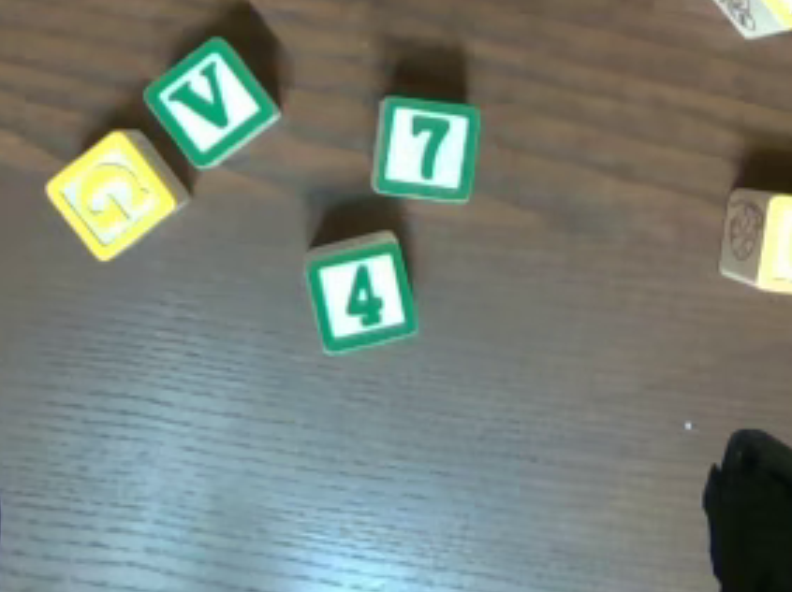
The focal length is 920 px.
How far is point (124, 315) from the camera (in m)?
0.31
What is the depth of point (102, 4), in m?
0.31
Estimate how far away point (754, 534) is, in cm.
8.3
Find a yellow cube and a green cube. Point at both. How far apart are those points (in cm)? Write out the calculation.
Yellow cube: at (119, 192), depth ≈ 28.0 cm
Green cube: at (212, 105), depth ≈ 28.0 cm
Offset in the image plane ≈ 3.9 cm
Depth offset = 28.0 − 28.0 = 0.0 cm
Straight-line distance = √(offset in the image plane² + depth offset²) = √(3.9² + 0.0²) = 3.9 cm
